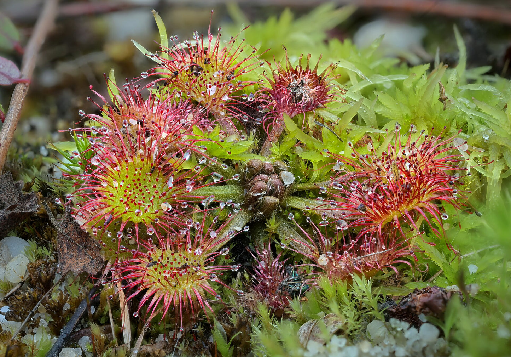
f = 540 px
length the dew-covered red plant seen at (250, 181) please
(in millimetres) -> The true length of the dew-covered red plant seen at (250, 181), not its pixel size, is 42 mm.
Range to the fuzzy green stem seen at (221, 193), in millimetres? -> In this image, the depth of the fuzzy green stem seen at (221, 193) is roughly 57 mm.
What distance separates the reddish plant stem seen at (272, 139) from the fuzzy green stem seen at (221, 193), in millimetres? -> A straight line from the reddish plant stem seen at (272, 139) to the fuzzy green stem seen at (221, 193) would be 9 mm long.
